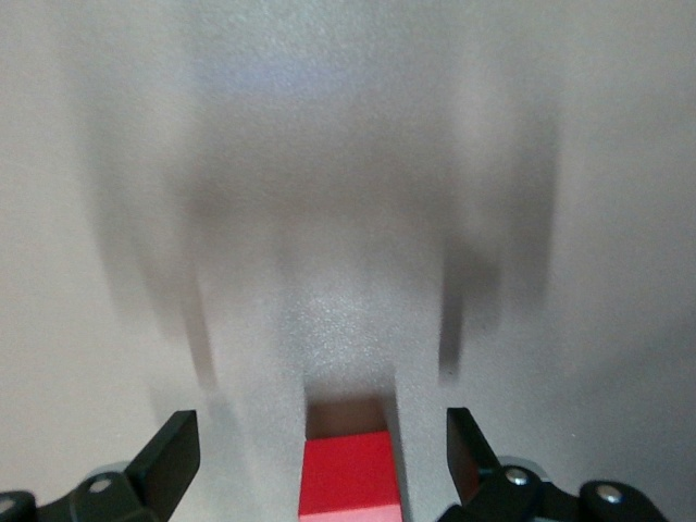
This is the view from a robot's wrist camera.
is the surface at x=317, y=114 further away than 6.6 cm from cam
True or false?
true
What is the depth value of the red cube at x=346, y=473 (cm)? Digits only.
15.0
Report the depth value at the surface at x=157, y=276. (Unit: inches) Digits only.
5.9
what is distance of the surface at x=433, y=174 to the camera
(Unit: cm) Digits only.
13.7
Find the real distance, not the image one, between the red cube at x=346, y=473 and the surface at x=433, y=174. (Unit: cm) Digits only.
10.9
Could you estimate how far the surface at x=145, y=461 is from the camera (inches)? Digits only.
4.5
